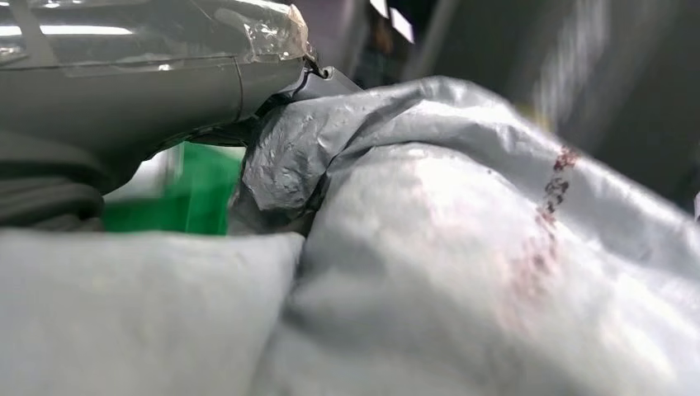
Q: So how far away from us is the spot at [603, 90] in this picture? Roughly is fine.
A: 16 centimetres
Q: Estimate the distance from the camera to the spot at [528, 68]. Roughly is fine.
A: 17 centimetres
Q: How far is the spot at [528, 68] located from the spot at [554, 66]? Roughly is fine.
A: 1 centimetre
